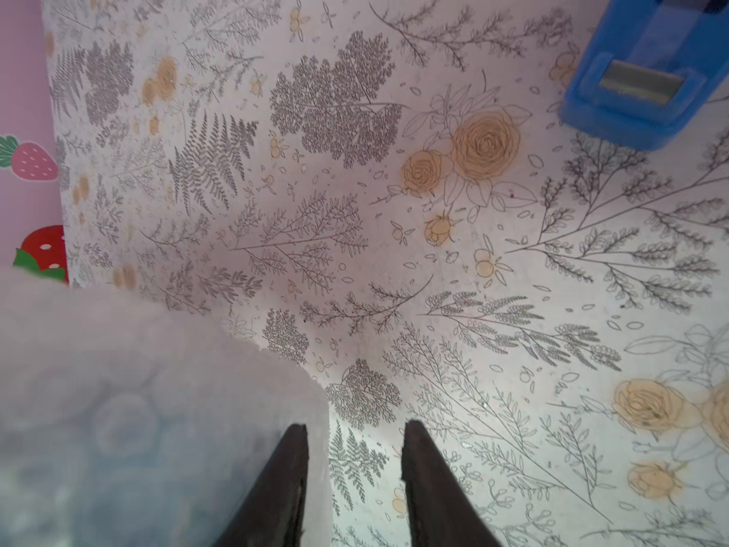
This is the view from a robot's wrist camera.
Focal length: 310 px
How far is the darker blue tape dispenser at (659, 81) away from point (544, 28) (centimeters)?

7.9 cm

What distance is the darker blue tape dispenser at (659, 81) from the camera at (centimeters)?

12.2 cm

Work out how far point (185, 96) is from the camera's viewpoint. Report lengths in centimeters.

33.3 cm

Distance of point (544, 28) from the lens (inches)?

6.8 in

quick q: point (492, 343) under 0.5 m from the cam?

yes

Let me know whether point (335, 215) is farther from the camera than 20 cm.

yes

